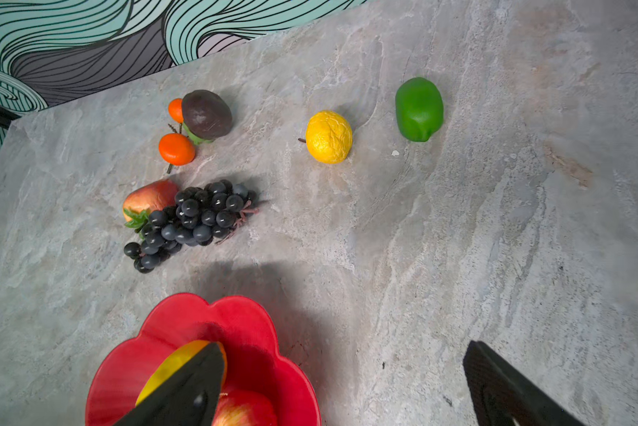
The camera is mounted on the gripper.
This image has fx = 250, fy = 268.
> To remove the green lime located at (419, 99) from the shot by discarding one half, right or left, which half goes?
right
> Suppose a fan blew on the green lime from the side that faces away from the centre of the picture. Which way would it get pushed, right or left?
left
